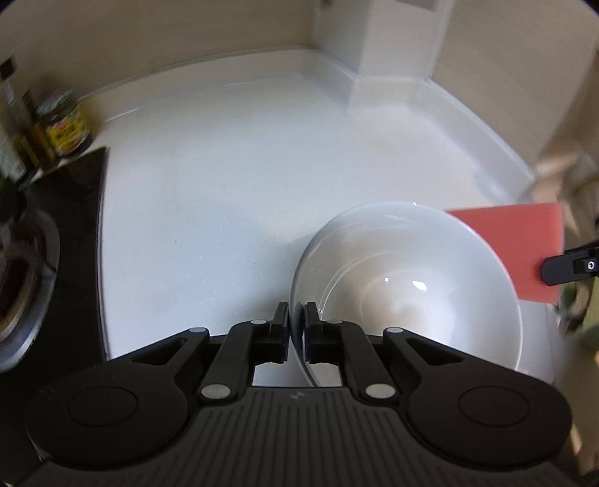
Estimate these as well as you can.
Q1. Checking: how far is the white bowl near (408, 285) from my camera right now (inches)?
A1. approximately 7.8 inches

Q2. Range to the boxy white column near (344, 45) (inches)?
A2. approximately 13.5 inches

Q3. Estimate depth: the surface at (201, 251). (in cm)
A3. approximately 24.2 centimeters

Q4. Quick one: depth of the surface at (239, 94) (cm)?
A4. approximately 39.2 centimeters

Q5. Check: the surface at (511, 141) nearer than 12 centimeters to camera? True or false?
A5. false

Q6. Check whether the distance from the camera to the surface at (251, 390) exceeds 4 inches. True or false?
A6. false

